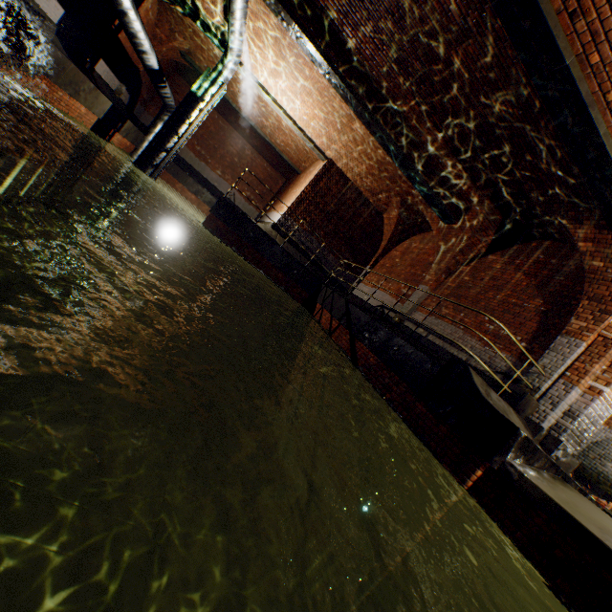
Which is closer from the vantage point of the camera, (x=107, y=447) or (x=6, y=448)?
(x=6, y=448)

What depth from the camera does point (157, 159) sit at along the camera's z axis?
11.8 m

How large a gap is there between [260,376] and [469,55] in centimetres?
1060

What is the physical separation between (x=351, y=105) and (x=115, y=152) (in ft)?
36.4

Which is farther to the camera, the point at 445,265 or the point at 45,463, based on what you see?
the point at 445,265

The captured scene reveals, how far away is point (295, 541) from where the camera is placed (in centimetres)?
571

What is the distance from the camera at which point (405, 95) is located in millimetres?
7551

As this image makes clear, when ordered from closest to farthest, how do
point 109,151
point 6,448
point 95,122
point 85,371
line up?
point 6,448
point 85,371
point 95,122
point 109,151

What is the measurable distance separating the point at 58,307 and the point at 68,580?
6.56 meters

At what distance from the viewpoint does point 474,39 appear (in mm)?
5262

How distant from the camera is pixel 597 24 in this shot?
3.94 meters

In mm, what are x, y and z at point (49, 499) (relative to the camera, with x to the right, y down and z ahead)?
(-3687, 2781, 4395)

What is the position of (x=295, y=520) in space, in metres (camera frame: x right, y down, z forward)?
(-0.20, 4.31, 6.14)

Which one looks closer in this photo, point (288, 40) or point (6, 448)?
point (6, 448)

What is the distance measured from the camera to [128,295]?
10336 millimetres

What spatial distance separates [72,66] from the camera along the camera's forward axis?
25.9 feet

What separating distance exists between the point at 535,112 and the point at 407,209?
24.4 ft

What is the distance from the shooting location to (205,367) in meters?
10.7

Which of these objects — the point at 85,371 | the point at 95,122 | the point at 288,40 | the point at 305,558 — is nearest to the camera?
the point at 305,558

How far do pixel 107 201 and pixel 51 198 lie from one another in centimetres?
226

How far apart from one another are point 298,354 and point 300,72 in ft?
30.7

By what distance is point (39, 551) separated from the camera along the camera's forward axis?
393 centimetres

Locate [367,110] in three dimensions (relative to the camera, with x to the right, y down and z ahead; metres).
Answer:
(1.73, -5.48, 8.57)
